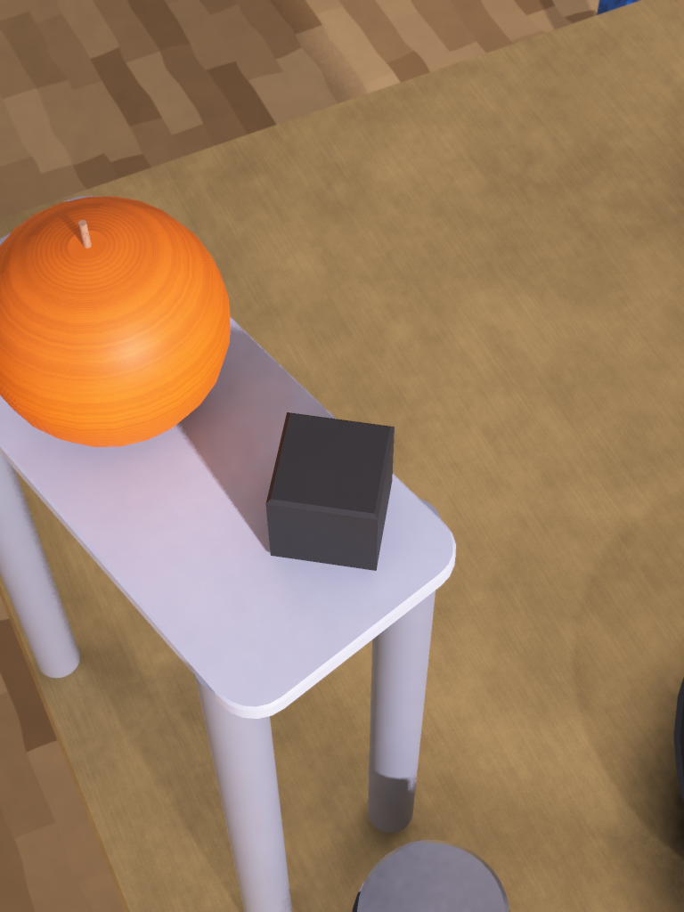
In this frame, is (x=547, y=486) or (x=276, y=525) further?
(x=547, y=486)

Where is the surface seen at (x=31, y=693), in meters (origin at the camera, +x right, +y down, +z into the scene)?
(-0.338, 0.259, 1.616)

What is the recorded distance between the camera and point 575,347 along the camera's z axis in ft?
2.89

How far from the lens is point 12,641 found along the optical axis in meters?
1.65

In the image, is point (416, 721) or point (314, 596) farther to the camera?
point (416, 721)

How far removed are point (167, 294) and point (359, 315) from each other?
441mm

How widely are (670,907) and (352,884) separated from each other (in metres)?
0.15

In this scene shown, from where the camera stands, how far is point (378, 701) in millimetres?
599

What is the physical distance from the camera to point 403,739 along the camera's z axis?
62.3 centimetres

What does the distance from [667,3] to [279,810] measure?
0.70m

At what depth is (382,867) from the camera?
0.61 meters

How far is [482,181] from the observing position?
0.95 m

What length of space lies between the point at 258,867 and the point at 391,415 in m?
0.32

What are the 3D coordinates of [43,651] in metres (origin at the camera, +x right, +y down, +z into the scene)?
(-0.149, 0.098, 0.740)

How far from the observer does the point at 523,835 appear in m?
0.72

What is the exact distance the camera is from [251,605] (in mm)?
478

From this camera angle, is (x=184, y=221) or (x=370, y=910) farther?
(x=184, y=221)
